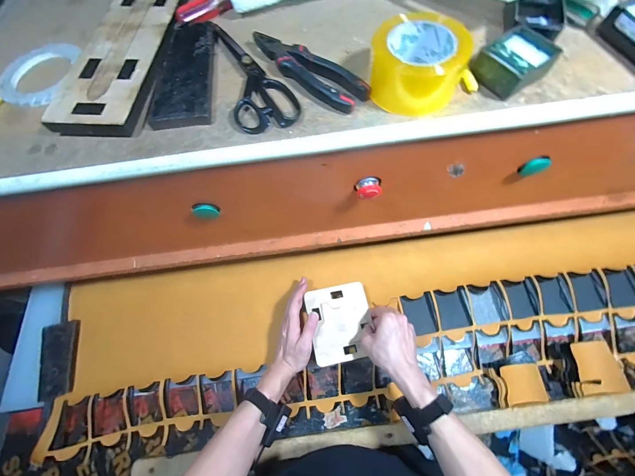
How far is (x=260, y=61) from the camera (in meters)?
0.409

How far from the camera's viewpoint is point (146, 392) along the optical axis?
0.575m

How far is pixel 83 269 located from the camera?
59.4 cm

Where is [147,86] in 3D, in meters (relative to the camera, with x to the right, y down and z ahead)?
(-0.234, -0.209, 0.384)

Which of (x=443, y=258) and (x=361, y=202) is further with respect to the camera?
(x=443, y=258)

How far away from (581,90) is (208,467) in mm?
694

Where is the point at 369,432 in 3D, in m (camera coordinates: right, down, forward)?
(0.096, 0.360, 0.518)

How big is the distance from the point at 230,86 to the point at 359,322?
0.465 meters

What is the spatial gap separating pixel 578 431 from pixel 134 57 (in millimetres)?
1881

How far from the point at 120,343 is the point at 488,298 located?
815mm

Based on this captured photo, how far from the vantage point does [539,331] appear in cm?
57.5

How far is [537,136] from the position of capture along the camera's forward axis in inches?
14.75

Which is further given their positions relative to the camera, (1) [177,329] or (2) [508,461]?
(2) [508,461]

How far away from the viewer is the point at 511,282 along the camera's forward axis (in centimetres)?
60.3

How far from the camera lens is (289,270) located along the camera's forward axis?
0.664 metres

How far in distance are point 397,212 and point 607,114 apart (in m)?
0.292

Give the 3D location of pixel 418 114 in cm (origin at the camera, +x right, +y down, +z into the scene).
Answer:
(13.0, -15.8, 35.8)

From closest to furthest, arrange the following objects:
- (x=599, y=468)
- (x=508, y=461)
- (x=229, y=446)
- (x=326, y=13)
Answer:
(x=229, y=446)
(x=326, y=13)
(x=599, y=468)
(x=508, y=461)

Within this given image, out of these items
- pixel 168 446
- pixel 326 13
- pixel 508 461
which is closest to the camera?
pixel 326 13

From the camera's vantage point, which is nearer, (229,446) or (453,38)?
(453,38)

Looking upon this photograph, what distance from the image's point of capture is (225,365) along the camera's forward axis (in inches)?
24.31

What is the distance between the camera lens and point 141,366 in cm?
61.7

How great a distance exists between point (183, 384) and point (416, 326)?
1.621 feet
